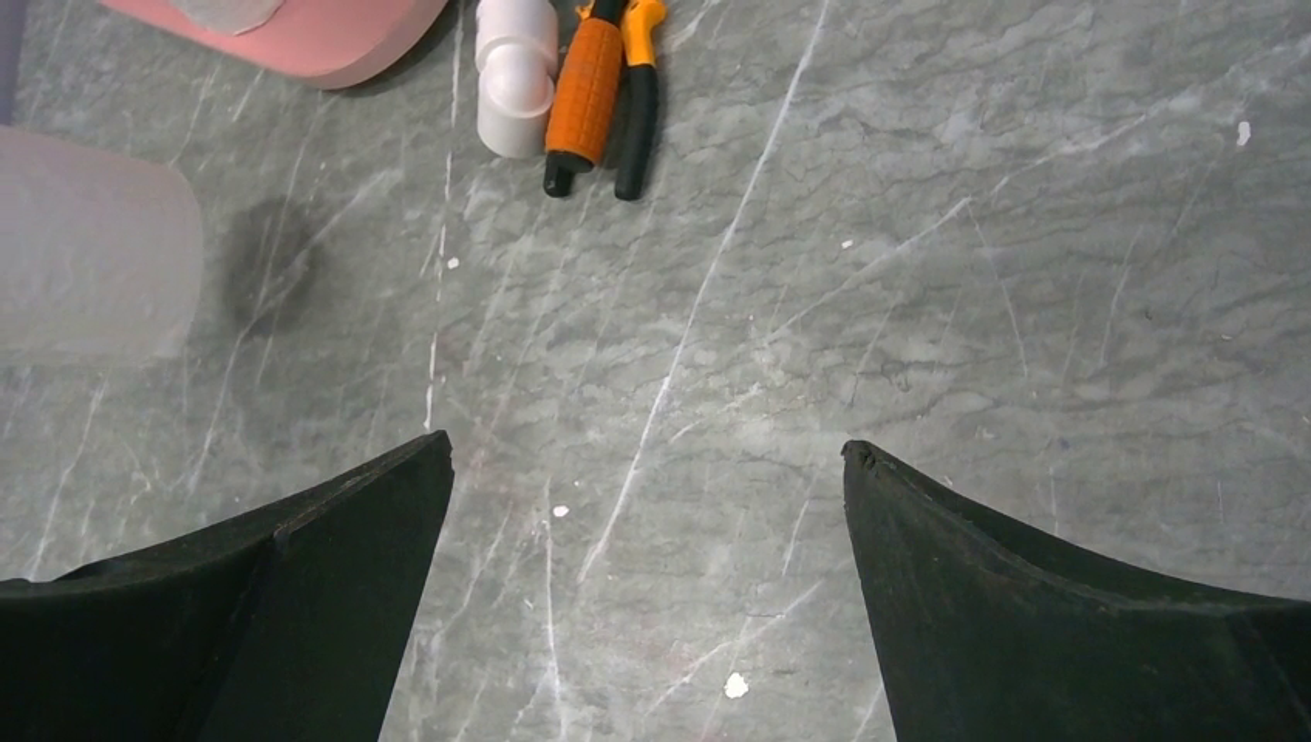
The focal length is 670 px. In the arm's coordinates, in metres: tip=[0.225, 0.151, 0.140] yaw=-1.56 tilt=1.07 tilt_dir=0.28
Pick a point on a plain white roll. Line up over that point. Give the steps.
Plain white roll: pixel (102, 238)
Spot straight below the gripper: (801, 454)
Gap right in the image ~ -0.281 m
Gap up in the image ~ 0.097 m
Image right, in the arm's axes = (cos(yaw), sin(yaw)) = (cos(-1.56), sin(-1.56)) = (0.011, -1.000)
Image up, in the arm's axes = (-sin(yaw), cos(yaw)) = (1.000, 0.011)
Move = gap right * image right + gap up * image up = -0.281 * (0.011, -1.000) + 0.097 * (1.000, 0.011) = (0.094, 0.282) m
Goal = tip + move = (0.225, 0.151) + (0.094, 0.282) = (0.319, 0.433) m
Length of the move = sqrt(0.094**2 + 0.282**2) = 0.297 m
Lined up before moving (within 0.02 m)? 0.297 >= 0.02, so no
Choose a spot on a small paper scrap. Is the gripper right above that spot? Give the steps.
Small paper scrap: pixel (735, 688)
Spot straight below the gripper: (801, 454)
Gap right in the image ~ -0.030 m
Gap up in the image ~ -0.093 m
Image right, in the arm's axes = (cos(yaw), sin(yaw)) = (cos(-1.56), sin(-1.56)) = (0.011, -1.000)
Image up, in the arm's axes = (-sin(yaw), cos(yaw)) = (1.000, 0.011)
Move = gap right * image right + gap up * image up = -0.030 * (0.011, -1.000) + (-0.093) * (1.000, 0.011) = (-0.093, 0.029) m
Goal = tip + move = (0.225, 0.151) + (-0.093, 0.029) = (0.132, 0.180) m
Length of the move = sqrt((-0.093)**2 + 0.029**2) = 0.097 m
Lined up (within 0.02 m)? 0.097 >= 0.02, so no
